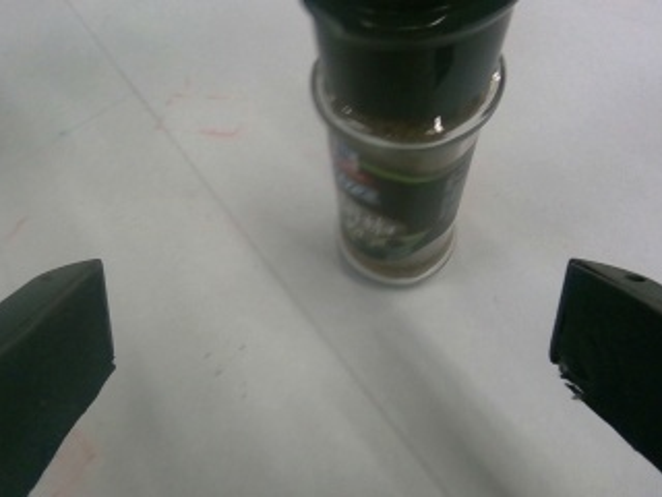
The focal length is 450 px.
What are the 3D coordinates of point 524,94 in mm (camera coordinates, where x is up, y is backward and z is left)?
(65, -198, -81)

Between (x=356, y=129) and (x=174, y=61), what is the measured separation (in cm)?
17.8

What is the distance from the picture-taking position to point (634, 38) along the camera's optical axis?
207mm

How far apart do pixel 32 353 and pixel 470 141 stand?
0.094 meters

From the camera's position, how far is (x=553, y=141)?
0.606ft

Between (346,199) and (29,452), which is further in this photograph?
(346,199)

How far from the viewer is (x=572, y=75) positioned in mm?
200

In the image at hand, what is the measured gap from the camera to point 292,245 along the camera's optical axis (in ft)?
0.568

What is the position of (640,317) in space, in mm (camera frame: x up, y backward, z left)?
(-11, -75, -48)

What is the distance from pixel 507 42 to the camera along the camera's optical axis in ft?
0.701

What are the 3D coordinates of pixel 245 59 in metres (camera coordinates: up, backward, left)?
(0.097, -0.227, 0.044)

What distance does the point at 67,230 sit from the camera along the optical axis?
0.611 ft

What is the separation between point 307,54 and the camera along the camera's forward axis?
0.733 ft

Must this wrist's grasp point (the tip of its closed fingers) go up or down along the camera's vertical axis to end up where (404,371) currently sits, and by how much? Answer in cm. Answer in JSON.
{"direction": "down", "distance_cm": 3.3}

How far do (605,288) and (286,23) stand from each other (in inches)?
8.37

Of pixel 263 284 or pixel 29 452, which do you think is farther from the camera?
pixel 263 284

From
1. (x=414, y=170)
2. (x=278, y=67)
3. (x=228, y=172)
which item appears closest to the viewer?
(x=414, y=170)

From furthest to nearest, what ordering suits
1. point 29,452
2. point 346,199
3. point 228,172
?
point 228,172, point 346,199, point 29,452

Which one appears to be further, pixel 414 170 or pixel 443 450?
pixel 443 450

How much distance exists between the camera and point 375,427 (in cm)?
14.1

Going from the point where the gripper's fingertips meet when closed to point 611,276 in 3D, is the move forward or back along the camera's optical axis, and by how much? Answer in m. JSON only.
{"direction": "back", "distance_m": 0.031}

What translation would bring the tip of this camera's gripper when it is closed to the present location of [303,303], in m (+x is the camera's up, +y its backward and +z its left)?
(-0.013, -0.049, 0.008)

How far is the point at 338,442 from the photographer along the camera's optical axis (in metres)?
0.139

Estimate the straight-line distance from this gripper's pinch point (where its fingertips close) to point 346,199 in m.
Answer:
0.026

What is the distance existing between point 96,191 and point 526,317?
0.596 feet

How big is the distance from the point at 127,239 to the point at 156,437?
82 millimetres
